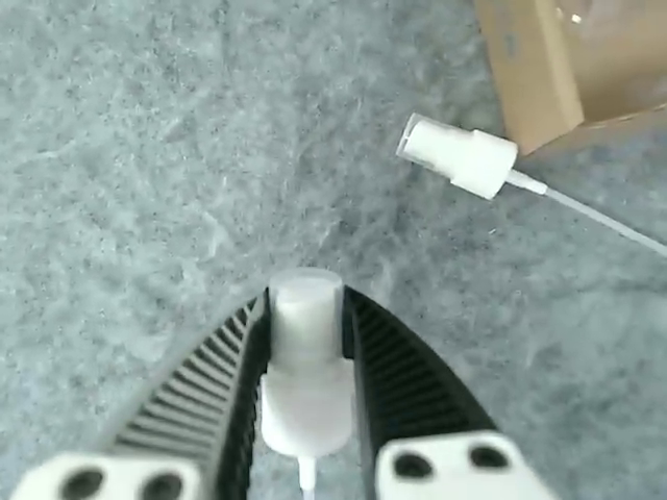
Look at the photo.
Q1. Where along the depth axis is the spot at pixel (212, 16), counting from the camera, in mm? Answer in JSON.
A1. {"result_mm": 192}

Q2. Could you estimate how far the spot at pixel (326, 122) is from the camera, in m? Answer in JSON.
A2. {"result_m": 0.188}

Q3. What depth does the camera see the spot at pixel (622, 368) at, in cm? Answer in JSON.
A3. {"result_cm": 17.6}

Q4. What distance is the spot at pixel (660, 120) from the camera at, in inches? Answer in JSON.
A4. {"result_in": 6.4}

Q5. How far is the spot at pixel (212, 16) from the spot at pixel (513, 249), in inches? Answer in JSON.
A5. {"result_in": 6.0}

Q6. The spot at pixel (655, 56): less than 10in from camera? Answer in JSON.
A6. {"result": true}

